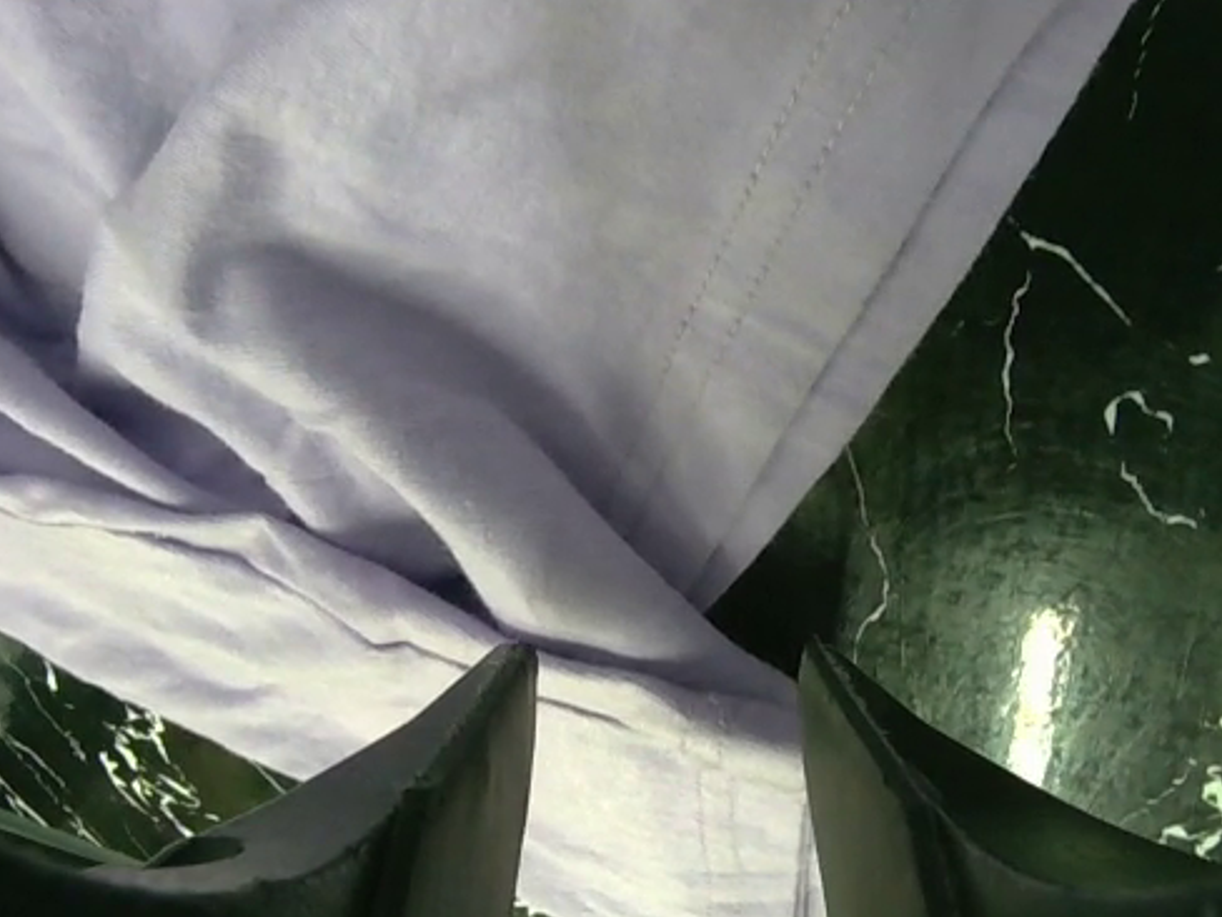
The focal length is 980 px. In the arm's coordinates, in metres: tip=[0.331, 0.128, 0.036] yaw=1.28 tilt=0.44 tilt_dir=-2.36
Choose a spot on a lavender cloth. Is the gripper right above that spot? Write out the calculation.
Lavender cloth: pixel (329, 271)
Spot straight below the gripper: (728, 551)
Error right in the image ≈ -0.052 m
Error up in the image ≈ 0.052 m
Image right, in the arm's axes = (cos(yaw), sin(yaw)) = (cos(1.28), sin(1.28)) = (0.287, 0.958)
Image up, in the arm's axes = (-sin(yaw), cos(yaw)) = (-0.958, 0.287)
Move = error right × image right + error up × image up = -0.052 × (0.287, 0.958) + 0.052 × (-0.958, 0.287) = (-0.065, -0.035) m
Target = tip + move = (0.331, 0.128) + (-0.065, -0.035) = (0.266, 0.093) m
Distance to move = √((-0.065)² + (-0.035)²) = 0.074 m
Lined up (within 0.02 m)? 0.074 ≥ 0.02, so no
